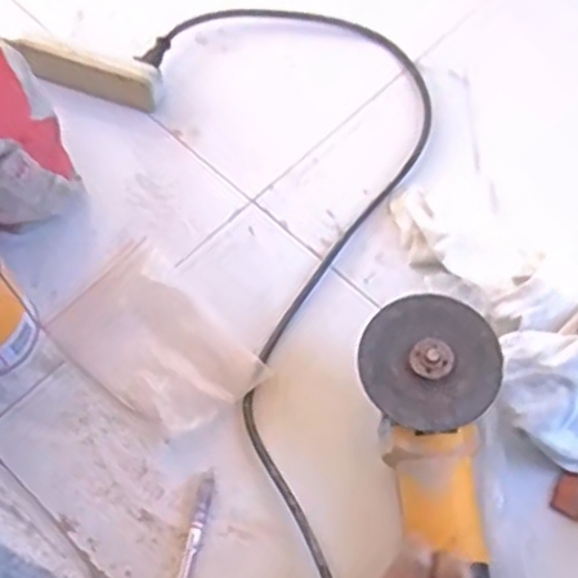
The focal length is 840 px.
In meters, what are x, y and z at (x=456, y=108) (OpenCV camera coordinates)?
(0.161, -0.172, 0.811)

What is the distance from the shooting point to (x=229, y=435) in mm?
657

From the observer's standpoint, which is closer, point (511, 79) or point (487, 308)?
point (487, 308)

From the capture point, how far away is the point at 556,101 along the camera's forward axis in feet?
2.695

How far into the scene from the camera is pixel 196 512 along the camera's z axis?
63.0 cm

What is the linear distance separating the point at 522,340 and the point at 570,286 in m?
0.080

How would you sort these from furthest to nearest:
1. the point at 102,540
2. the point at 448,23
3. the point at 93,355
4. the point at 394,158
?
the point at 448,23 > the point at 394,158 > the point at 93,355 > the point at 102,540

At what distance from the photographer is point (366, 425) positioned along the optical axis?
0.680 m

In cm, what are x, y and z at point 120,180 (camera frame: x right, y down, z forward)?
(-15.4, -9.8, 77.4)

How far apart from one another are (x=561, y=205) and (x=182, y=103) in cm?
37.0

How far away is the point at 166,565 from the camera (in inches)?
24.18

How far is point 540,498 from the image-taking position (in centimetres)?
63.2

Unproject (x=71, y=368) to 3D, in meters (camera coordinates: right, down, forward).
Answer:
(-0.180, 0.066, 0.693)

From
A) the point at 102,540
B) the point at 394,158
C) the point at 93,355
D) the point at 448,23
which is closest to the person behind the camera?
the point at 102,540

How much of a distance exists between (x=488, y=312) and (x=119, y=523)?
0.333 m

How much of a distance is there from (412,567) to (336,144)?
16.92 inches

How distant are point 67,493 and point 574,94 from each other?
1.965ft

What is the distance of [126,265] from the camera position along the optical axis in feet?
2.408

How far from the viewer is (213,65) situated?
0.844 m

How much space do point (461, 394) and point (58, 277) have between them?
0.365m

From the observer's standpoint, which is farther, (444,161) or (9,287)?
(444,161)

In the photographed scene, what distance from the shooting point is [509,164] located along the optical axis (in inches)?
30.97

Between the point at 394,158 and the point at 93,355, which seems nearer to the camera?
the point at 93,355
